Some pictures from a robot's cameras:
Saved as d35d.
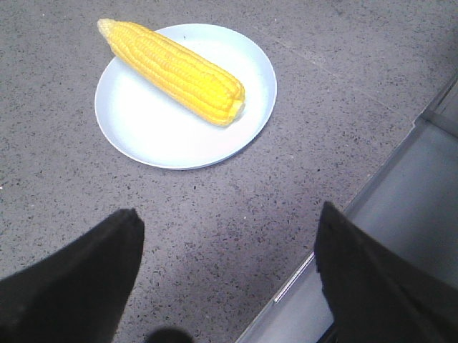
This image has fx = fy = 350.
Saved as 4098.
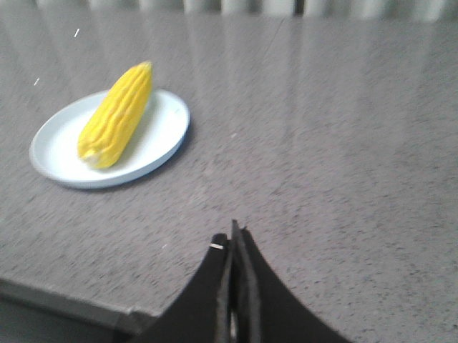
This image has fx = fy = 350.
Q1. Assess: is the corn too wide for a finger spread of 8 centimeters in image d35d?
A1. No.

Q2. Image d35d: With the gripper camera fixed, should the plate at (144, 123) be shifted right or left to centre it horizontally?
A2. Right.

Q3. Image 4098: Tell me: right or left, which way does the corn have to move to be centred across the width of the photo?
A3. Right.

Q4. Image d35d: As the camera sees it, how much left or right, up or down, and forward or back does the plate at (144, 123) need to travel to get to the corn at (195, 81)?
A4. Right: 6 centimeters, up: 3 centimeters, back: 4 centimeters.

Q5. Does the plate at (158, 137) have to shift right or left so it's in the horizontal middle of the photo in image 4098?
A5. Right.

